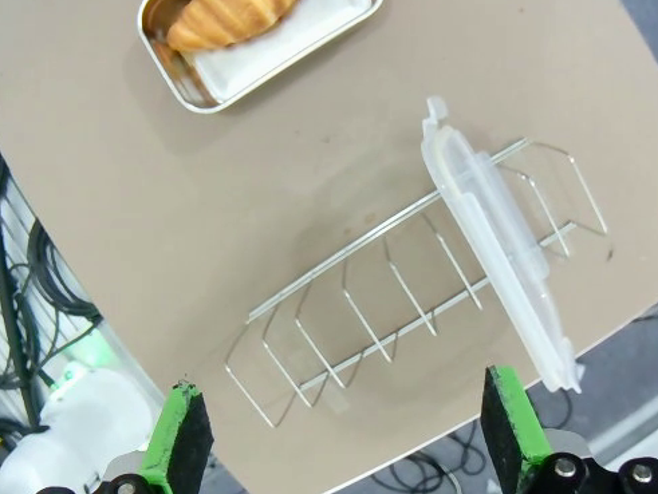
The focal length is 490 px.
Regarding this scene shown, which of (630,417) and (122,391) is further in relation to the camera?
(630,417)

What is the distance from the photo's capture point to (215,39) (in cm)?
38.6

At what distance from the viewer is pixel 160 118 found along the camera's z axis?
0.428m

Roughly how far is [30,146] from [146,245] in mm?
179

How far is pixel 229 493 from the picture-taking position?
158.0 centimetres

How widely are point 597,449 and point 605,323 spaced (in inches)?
50.70

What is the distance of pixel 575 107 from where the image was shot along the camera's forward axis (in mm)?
383

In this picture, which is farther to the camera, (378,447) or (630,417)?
(630,417)

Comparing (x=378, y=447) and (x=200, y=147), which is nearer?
(x=200, y=147)

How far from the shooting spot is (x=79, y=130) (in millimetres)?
439

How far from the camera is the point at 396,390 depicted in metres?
0.454

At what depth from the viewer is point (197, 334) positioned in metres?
0.467

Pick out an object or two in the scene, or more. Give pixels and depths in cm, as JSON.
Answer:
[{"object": "rack", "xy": [370, 312], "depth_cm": 44.1}]

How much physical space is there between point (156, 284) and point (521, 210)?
1.149ft

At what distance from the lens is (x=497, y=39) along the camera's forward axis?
38.1 centimetres

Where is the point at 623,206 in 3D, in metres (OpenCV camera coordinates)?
(0.270, -0.041, 0.393)

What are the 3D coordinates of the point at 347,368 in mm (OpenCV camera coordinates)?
(17, 115, 454)

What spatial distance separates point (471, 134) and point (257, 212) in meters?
0.199
